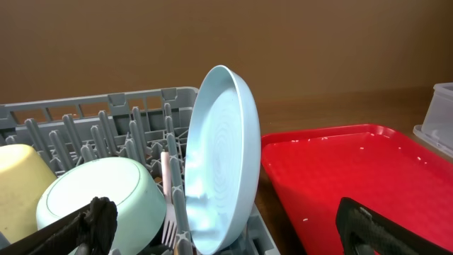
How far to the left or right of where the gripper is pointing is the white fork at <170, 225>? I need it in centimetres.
5.7 centimetres to the left
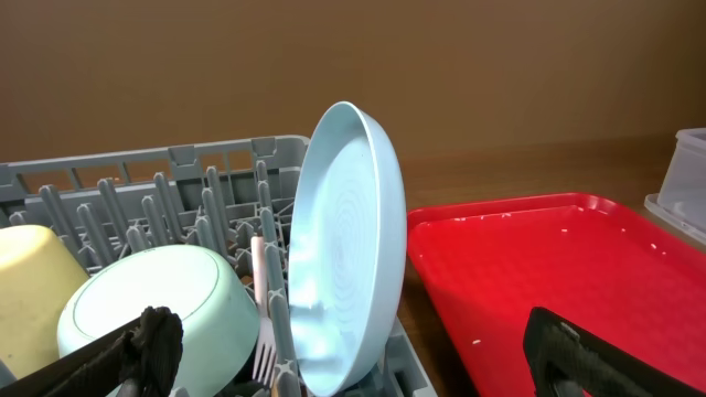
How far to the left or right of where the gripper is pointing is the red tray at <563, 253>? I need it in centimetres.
23.4 centimetres to the right
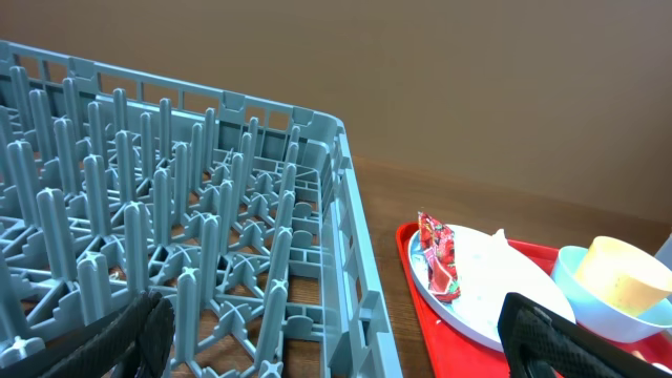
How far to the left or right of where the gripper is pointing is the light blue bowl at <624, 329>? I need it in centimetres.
29.5 centimetres to the right
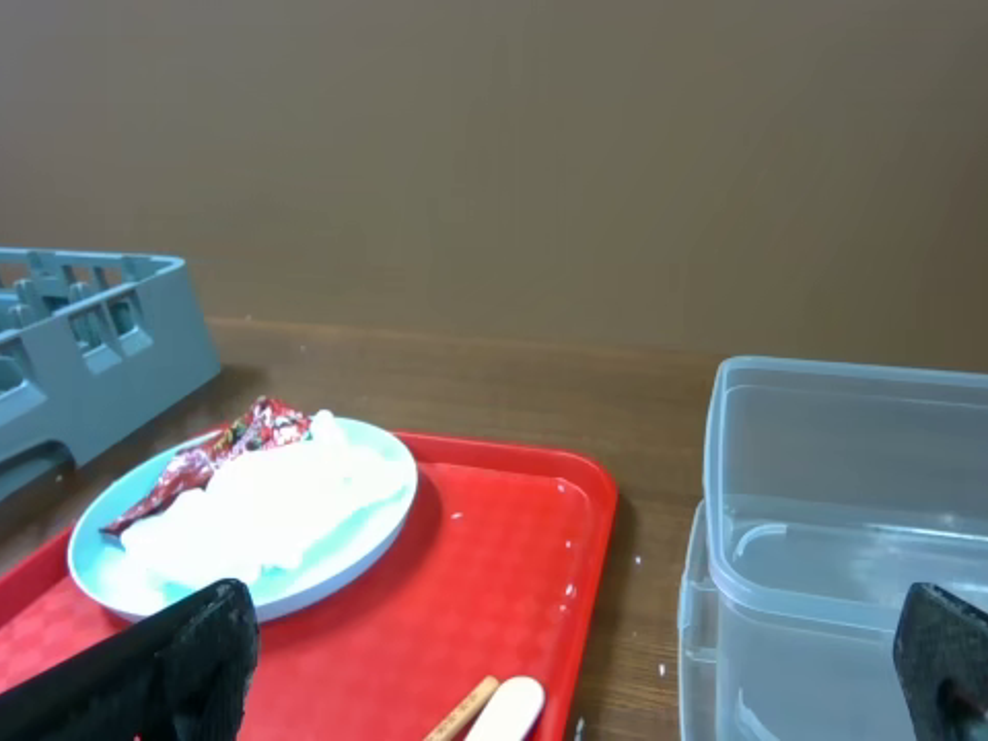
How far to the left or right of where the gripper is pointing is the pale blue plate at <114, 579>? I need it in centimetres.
24.2 centimetres to the left
